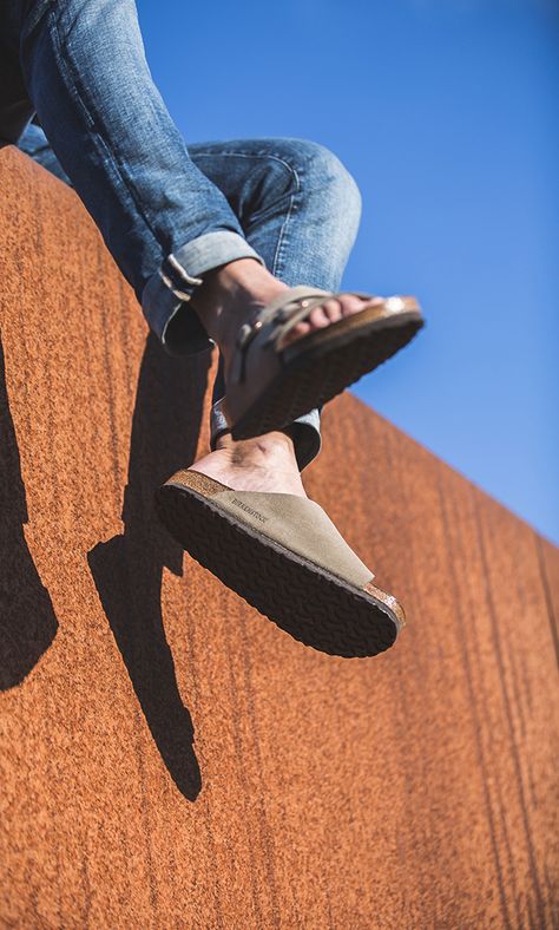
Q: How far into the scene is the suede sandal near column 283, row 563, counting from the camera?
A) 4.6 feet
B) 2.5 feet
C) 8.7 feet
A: A
